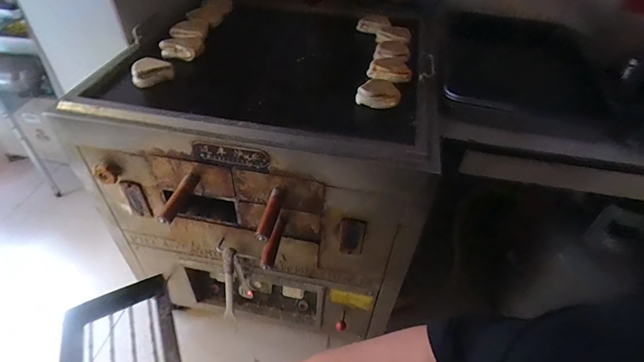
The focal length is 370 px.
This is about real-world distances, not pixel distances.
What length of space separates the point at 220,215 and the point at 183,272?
1.261 ft

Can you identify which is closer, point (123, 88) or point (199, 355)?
point (123, 88)

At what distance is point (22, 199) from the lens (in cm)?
194.4

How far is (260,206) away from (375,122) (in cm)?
36.9

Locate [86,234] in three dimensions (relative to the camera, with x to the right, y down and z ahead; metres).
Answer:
(-1.307, 0.294, 2.054)

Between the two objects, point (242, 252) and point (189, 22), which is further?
point (189, 22)

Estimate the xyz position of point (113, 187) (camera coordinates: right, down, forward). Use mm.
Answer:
(-525, 17, 933)

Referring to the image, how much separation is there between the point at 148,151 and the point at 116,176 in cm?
13.6

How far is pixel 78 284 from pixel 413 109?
6.838ft

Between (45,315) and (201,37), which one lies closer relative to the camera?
(201,37)

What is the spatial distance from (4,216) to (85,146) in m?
1.550

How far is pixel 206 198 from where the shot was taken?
2.961 feet

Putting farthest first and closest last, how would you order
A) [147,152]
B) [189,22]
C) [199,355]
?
[199,355] > [189,22] > [147,152]

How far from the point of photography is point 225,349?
139.7 centimetres

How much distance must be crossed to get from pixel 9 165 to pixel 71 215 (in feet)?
1.602

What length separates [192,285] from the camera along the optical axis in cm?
124.1

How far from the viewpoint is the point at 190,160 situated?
0.814 meters

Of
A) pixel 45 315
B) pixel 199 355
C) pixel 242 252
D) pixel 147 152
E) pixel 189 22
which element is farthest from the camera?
pixel 45 315

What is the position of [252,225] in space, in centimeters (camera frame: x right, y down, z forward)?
(-17.2, 10.9, 91.9)

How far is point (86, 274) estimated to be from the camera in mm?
2073

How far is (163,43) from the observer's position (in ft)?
3.300

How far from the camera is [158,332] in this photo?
0.629 metres

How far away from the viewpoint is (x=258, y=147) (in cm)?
76.6
